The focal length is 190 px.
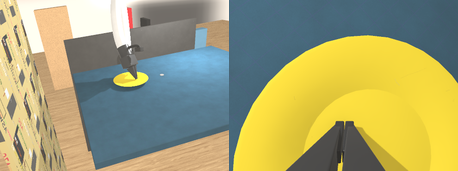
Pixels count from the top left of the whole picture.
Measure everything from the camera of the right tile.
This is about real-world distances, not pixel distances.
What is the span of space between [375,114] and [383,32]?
2.99 inches

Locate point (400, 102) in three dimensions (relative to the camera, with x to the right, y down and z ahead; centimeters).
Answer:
(5.0, 1.5, 16.5)

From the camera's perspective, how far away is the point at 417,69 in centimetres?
16.1

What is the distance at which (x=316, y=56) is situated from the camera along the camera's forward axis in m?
0.14

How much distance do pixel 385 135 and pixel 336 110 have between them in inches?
1.85

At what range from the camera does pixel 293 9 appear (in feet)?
0.53

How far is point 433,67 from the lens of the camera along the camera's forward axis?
6.32 inches

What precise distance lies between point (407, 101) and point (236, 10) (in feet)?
0.51

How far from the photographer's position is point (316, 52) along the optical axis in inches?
5.58

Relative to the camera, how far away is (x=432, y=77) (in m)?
0.16

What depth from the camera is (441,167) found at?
0.528 feet

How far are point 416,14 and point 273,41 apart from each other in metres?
0.13

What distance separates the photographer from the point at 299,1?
16.3 cm

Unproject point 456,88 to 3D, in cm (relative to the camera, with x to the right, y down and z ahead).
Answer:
(9.9, 0.2, 16.2)
